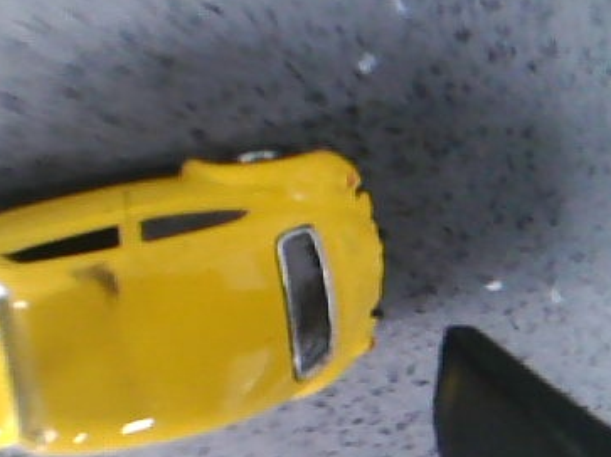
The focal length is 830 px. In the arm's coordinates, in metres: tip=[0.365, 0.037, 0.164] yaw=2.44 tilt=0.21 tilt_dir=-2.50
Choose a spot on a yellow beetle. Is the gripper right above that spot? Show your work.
Yellow beetle: pixel (164, 308)
Spot straight below the gripper: (218, 344)
Gap right in the image ≈ -0.009 m
Gap up in the image ≈ 0.007 m
Image right, in the arm's axes = (cos(yaw), sin(yaw)) = (cos(2.44), sin(2.44)) = (-0.764, 0.645)
Image up, in the arm's axes = (-sin(yaw), cos(yaw)) = (-0.645, -0.764)
Move = gap right × image right + gap up × image up = -0.009 × (-0.764, 0.645) + 0.007 × (-0.645, -0.764) = (0.002, -0.011) m
Target = tip + move = (0.365, 0.037) + (0.002, -0.011) = (0.367, 0.026) m
Length of the move = √(0.002² + (-0.011)²) = 0.011 m
Lined up (within 0.02 m)? 0.011 < 0.02, so yes
